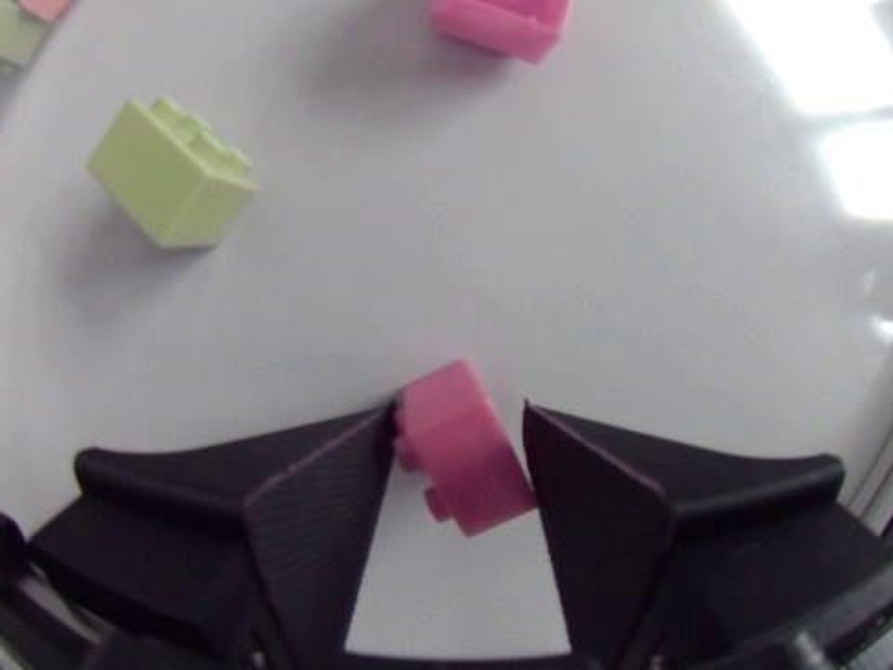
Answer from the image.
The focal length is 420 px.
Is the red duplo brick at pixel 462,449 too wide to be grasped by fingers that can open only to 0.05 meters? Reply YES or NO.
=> NO.
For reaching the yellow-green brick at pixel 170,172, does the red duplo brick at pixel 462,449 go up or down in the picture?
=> up
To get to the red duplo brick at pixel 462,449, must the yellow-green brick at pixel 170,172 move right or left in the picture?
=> right
